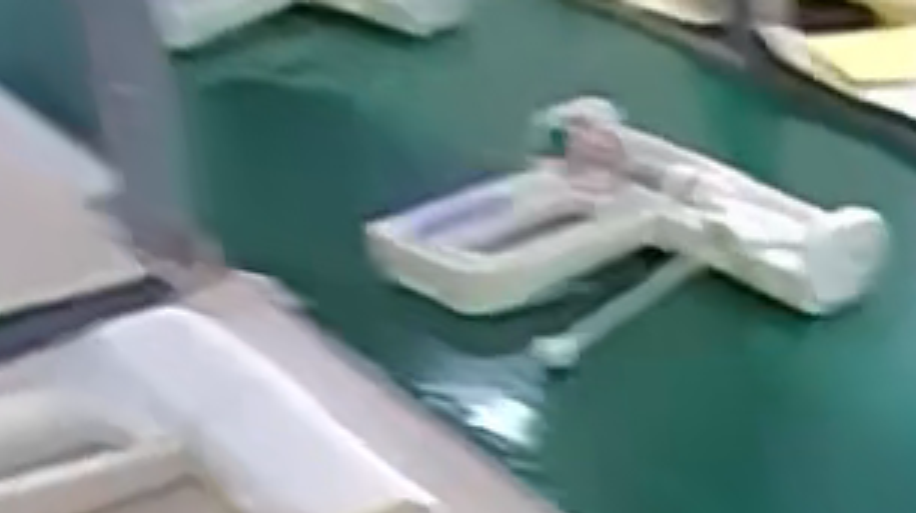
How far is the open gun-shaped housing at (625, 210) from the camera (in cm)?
98.1
